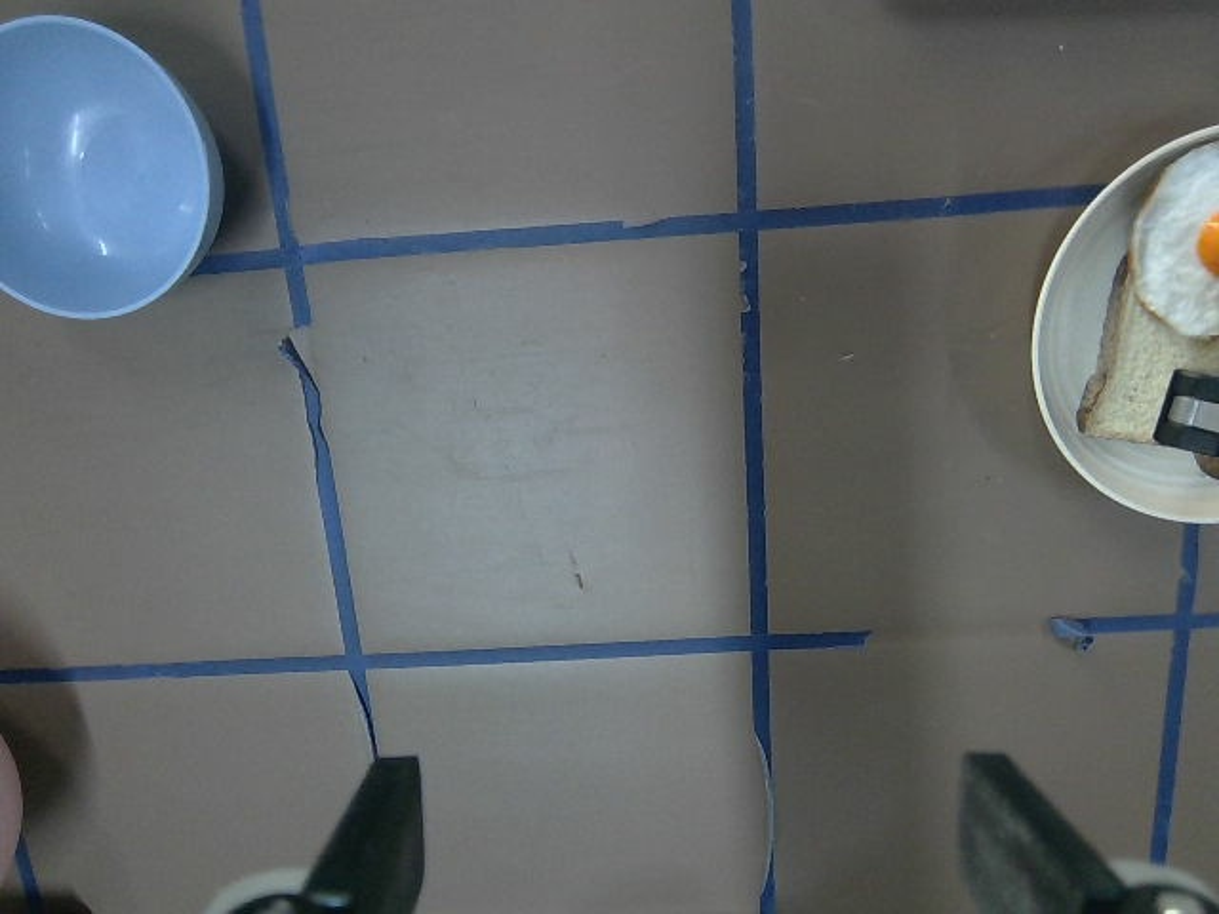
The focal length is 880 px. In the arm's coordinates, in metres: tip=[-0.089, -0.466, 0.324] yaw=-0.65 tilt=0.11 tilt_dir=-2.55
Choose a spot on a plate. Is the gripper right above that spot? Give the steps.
Plate: at (1153, 480)
Going straight down, the gripper lands at: (661, 436)
Offset right in the picture: about 0.258 m
Offset up in the picture: about -0.026 m
Picture right, in the arm's axes = (cos(yaw), sin(yaw)) = (cos(-0.65), sin(-0.65)) = (0.796, -0.605)
Picture up, in the arm's axes = (-sin(yaw), cos(yaw)) = (0.605, 0.796)
Move = offset right * picture right + offset up * picture up = 0.258 * (0.796, -0.605) + (-0.026) * (0.605, 0.796) = (0.190, -0.177) m
New position = tip + move = (-0.089, -0.466) + (0.190, -0.177) = (0.101, -0.643) m
Length of the move = sqrt(0.190^2 + (-0.177)^2) = 0.260 m
Lined up (within 0.02 m)? 0.260 >= 0.02, so no
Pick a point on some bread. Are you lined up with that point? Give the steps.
Bread: at (1145, 351)
Going straight down, the gripper lands at: (661, 436)
Offset right in the picture: about 0.244 m
Offset up in the picture: about 0.043 m
Picture right, in the arm's axes = (cos(yaw), sin(yaw)) = (cos(-0.65), sin(-0.65)) = (0.796, -0.605)
Picture up, in the arm's axes = (-sin(yaw), cos(yaw)) = (0.605, 0.796)
Move = offset right * picture right + offset up * picture up = 0.244 * (0.796, -0.605) + 0.043 * (0.605, 0.796) = (0.220, -0.113) m
New position = tip + move = (-0.089, -0.466) + (0.220, -0.113) = (0.131, -0.579) m
Length of the move = sqrt(0.220^2 + (-0.113)^2) = 0.247 m
Lined up (within 0.02 m)? 0.247 >= 0.02, so no
